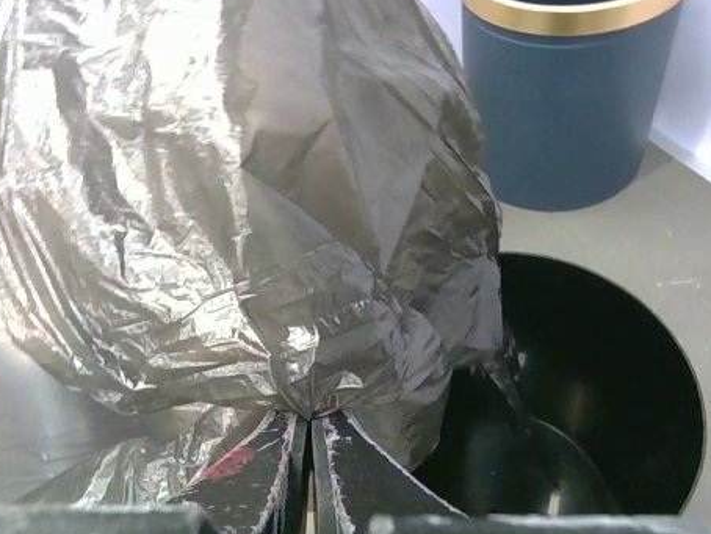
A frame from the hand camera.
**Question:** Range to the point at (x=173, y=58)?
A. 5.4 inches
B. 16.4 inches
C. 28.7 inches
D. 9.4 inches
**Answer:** A

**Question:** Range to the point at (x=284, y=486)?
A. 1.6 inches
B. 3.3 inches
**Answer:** B

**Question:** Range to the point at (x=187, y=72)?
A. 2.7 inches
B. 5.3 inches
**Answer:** B

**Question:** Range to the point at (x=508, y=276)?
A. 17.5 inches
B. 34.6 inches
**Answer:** A

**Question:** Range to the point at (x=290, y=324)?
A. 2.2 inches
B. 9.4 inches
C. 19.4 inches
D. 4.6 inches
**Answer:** D

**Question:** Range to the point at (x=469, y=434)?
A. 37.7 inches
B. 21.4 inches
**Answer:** B

